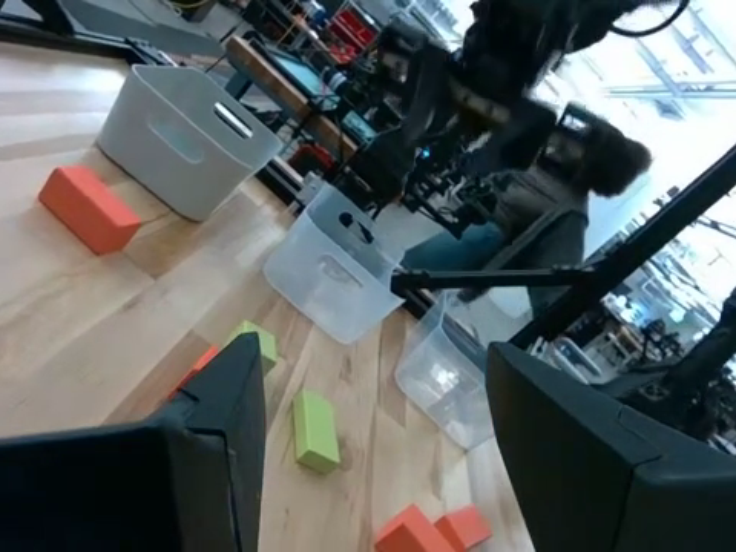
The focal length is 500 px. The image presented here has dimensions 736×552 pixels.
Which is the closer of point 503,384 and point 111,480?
point 111,480

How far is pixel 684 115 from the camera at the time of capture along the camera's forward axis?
3.631 m

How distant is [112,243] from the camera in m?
0.356

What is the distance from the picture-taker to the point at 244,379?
0.256 feet

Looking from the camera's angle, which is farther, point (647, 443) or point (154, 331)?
point (154, 331)

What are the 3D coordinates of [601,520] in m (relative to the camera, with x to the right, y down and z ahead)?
(0.031, 0.032, 0.064)

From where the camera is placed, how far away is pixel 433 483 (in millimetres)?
455

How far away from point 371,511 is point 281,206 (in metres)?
0.470

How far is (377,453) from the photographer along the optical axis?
1.406ft

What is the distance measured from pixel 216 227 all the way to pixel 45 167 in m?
0.170

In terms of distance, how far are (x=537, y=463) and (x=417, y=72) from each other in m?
0.361

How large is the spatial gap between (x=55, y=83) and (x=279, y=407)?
404 millimetres

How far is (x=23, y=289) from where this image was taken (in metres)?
0.287

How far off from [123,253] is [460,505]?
36.9 cm

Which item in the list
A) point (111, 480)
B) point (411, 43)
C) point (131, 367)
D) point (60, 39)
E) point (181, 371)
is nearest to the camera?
point (111, 480)

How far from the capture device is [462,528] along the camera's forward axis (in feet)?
1.330

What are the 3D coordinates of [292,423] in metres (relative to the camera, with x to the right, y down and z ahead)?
(-0.057, 0.112, 0.374)

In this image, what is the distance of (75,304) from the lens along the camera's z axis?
307 millimetres

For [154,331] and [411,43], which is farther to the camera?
[411,43]

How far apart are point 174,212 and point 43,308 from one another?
210 mm

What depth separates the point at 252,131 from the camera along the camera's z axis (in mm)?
640

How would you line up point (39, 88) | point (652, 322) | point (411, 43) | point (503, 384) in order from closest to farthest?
point (503, 384) < point (411, 43) < point (39, 88) < point (652, 322)

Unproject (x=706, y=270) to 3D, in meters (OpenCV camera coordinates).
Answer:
(2.533, -0.040, 3.690)
